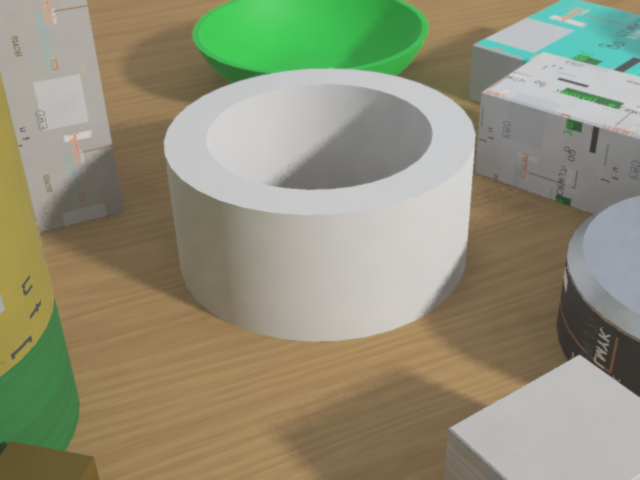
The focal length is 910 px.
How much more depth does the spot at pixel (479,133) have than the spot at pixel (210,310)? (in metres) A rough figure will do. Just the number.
0.06
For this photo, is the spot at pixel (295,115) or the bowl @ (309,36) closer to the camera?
spot at pixel (295,115)
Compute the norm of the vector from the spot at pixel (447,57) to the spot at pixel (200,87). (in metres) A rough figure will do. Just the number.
0.13
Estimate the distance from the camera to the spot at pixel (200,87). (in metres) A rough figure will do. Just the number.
0.45
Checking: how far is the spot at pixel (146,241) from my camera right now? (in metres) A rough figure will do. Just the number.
0.34
